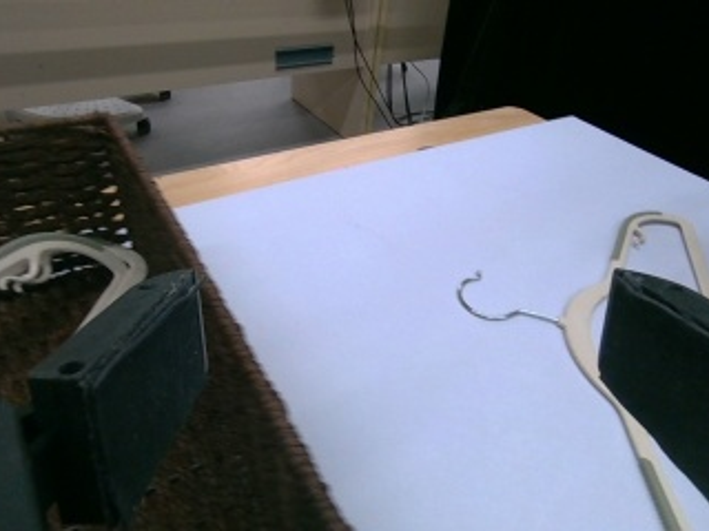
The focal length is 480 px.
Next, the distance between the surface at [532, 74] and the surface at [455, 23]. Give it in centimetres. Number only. 28.4
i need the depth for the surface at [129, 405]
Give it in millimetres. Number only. 68
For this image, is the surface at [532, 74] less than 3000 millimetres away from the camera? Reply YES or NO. YES
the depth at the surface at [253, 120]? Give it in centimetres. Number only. 198.1
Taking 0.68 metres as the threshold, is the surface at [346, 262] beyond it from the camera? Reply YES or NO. NO
